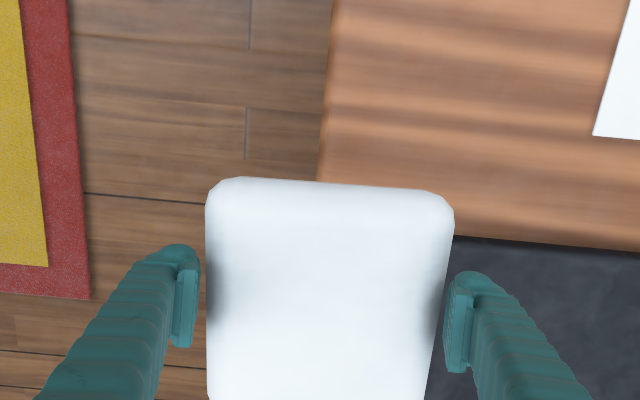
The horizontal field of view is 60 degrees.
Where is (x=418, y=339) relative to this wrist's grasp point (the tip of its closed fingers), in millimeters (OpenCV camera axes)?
(51, 19, 0)

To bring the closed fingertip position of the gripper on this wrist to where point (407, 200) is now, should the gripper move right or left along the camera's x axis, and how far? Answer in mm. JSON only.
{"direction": "right", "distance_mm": 42}

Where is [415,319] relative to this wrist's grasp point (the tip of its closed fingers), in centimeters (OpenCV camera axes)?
(4.9, 0.7, -0.6)

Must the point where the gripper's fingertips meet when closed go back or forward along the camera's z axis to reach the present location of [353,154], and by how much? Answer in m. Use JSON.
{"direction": "forward", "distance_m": 0.277}

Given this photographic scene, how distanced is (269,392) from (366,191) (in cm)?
12.8

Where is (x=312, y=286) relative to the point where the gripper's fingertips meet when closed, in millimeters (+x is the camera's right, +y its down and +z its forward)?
(-5, -11, -12)

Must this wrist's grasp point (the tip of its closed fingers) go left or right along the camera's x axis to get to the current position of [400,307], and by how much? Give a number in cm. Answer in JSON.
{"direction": "right", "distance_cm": 4.1}

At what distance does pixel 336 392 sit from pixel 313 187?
119mm

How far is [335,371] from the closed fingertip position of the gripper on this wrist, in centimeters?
4.1

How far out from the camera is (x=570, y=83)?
21.27 inches

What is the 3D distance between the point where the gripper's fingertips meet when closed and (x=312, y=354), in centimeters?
2.9

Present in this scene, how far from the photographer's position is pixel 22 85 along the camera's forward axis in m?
1.280

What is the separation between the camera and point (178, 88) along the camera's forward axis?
4.266 feet

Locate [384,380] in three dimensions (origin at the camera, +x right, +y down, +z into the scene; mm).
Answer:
(36, 100, 308)

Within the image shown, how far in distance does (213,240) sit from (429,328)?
4.85 inches

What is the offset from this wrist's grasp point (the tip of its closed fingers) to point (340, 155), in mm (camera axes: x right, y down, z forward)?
(20, -101, 277)

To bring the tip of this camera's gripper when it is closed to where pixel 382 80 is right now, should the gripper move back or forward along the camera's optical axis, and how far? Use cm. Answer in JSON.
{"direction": "forward", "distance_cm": 24.7}

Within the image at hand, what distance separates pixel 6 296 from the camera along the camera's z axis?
5.045ft

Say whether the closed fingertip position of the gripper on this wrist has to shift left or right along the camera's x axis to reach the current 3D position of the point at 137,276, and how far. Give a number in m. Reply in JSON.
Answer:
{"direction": "left", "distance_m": 0.082}

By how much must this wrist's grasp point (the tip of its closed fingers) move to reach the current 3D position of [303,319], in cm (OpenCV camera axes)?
(-1.0, 0.8, -0.4)
